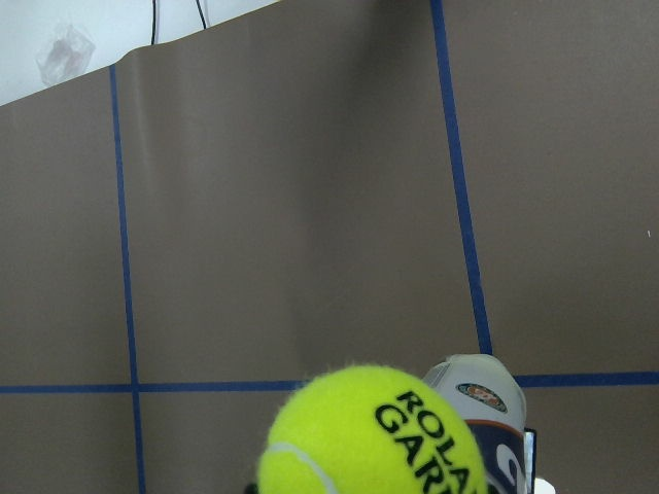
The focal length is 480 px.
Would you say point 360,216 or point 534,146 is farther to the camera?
point 360,216

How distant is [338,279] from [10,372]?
50.3 centimetres

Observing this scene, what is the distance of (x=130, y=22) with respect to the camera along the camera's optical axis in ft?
2.36

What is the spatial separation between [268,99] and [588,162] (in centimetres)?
31.1

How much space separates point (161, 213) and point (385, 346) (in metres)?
0.30

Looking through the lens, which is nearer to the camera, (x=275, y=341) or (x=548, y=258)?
(x=548, y=258)

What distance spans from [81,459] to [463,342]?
19.52 inches

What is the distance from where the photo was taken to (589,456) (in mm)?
374

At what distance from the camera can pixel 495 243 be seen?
40.8 cm

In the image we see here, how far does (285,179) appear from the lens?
19.33 inches

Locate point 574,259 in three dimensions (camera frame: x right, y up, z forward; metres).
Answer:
(0.197, -0.012, 0.383)

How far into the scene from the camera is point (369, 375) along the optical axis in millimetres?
110

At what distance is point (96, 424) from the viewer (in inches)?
22.96

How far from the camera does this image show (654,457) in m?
0.36

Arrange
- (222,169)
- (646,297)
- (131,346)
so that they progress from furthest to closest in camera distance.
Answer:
(131,346)
(222,169)
(646,297)

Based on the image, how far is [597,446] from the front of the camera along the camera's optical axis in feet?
1.22

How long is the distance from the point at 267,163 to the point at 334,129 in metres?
0.08

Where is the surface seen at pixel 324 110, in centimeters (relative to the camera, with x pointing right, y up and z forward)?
(-0.5, 13.5, 47.6)

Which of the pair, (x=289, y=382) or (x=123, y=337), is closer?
(x=289, y=382)

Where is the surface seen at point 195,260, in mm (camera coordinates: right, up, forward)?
(-151, -17, 533)

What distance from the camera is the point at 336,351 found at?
1.517 feet

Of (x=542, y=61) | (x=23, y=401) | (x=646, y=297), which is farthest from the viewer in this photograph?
(x=23, y=401)

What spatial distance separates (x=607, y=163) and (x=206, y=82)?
409 mm
